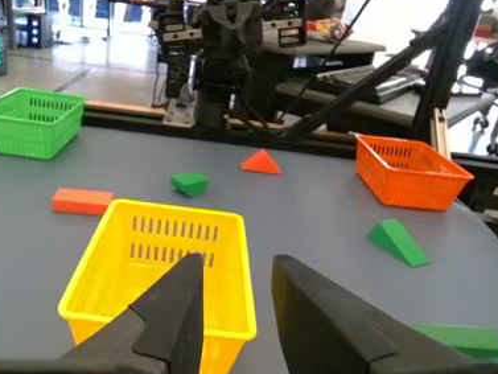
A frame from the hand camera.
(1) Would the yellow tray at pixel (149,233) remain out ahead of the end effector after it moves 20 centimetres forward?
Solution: Yep
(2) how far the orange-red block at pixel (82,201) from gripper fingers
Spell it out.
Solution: Thirty-six centimetres
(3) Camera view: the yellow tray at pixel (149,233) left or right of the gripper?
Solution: Left
